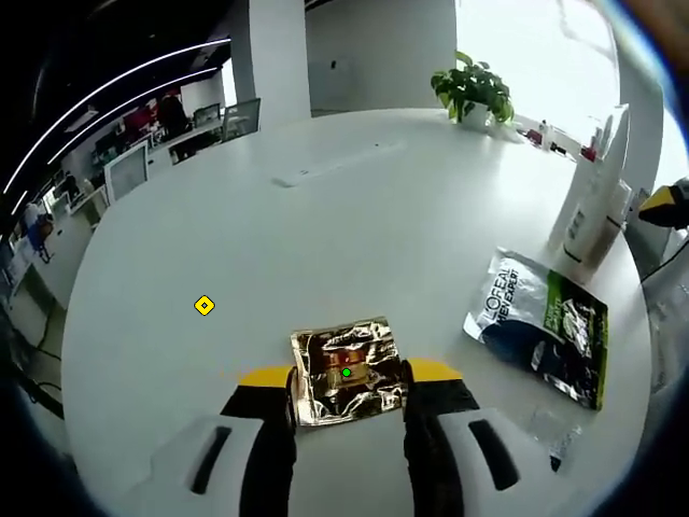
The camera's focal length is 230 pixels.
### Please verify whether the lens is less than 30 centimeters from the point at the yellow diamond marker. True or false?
true

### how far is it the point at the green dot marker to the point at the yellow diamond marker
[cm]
about 12.9 centimeters

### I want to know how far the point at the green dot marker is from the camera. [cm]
about 11.6 centimeters

